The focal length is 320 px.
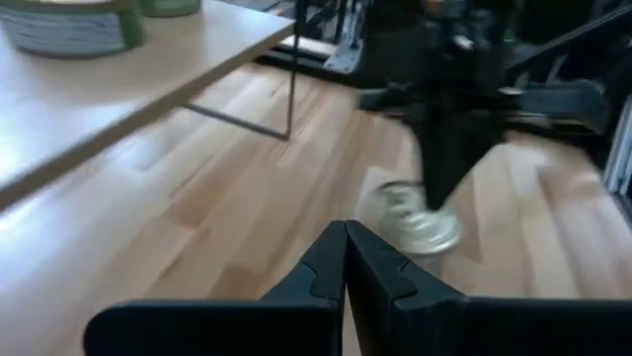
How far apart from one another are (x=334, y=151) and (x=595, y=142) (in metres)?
0.40

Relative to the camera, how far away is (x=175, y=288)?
0.25 meters

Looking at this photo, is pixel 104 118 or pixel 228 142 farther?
pixel 228 142

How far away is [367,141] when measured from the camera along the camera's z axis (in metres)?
0.44

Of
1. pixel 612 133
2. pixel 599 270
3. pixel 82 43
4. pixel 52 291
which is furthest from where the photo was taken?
pixel 612 133

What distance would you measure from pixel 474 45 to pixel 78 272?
335 mm

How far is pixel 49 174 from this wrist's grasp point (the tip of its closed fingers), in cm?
13.1

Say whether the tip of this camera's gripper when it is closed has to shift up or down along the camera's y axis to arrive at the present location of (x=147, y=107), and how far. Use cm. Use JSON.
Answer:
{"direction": "up", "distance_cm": 6.0}

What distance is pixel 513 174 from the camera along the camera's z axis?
42.7 centimetres

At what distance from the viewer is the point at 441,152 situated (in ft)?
0.79

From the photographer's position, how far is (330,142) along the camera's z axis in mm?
426

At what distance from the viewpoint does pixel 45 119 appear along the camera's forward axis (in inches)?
6.13

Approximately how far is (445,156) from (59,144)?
235 mm

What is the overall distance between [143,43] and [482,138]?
26.4 cm

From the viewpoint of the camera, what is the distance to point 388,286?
0.06 m

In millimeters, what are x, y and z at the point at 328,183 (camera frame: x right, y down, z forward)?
(12, 3, 366)

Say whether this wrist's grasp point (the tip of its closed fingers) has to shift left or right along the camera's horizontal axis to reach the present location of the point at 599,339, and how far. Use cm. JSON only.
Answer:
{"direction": "right", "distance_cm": 2.2}

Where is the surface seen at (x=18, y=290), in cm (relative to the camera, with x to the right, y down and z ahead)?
(-22.1, 8.1, 23.3)

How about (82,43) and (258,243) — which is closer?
(82,43)

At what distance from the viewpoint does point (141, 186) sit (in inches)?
12.80

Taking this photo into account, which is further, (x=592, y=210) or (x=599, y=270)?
(x=592, y=210)

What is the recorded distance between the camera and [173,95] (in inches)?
7.56

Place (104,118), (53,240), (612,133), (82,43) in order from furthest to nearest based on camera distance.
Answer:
(612,133) > (53,240) > (82,43) > (104,118)

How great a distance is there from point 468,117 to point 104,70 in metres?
0.24

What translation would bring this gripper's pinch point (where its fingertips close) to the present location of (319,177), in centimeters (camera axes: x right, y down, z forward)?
(-0.8, -2.3, 26.2)

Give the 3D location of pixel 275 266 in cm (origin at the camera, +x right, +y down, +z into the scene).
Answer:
(-3.7, 7.4, 27.6)

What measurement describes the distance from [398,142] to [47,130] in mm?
384
